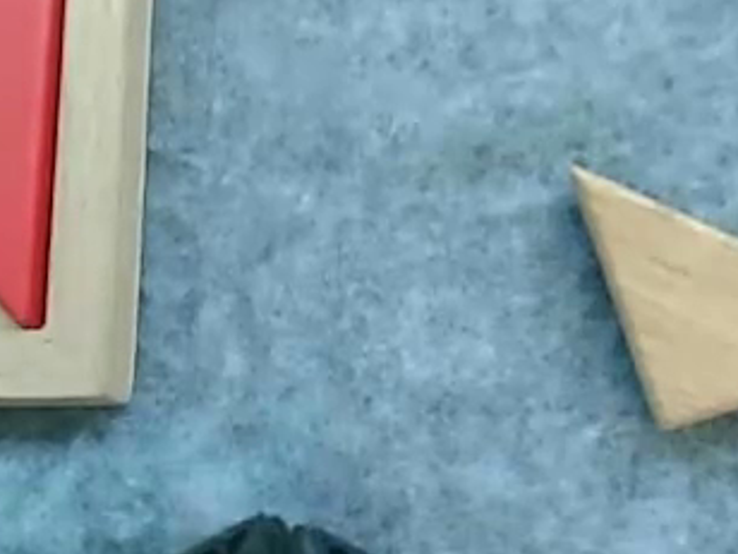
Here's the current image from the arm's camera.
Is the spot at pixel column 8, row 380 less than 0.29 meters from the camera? Yes
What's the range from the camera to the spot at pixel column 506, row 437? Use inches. ~5.3 inches
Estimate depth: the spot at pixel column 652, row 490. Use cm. ~13.2 centimeters
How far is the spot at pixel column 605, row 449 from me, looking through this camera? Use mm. ~133 millimeters
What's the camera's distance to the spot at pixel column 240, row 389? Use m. ~0.142 meters
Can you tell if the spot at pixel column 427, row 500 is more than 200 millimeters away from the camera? No
